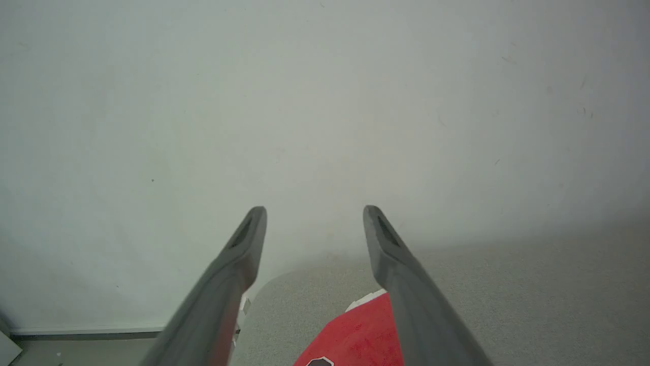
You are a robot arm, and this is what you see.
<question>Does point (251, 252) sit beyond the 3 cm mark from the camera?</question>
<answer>yes</answer>
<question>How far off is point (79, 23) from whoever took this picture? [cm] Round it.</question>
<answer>approx. 47 cm</answer>
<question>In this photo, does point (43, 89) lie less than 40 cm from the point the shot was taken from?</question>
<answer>no</answer>
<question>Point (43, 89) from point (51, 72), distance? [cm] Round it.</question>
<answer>approx. 5 cm</answer>
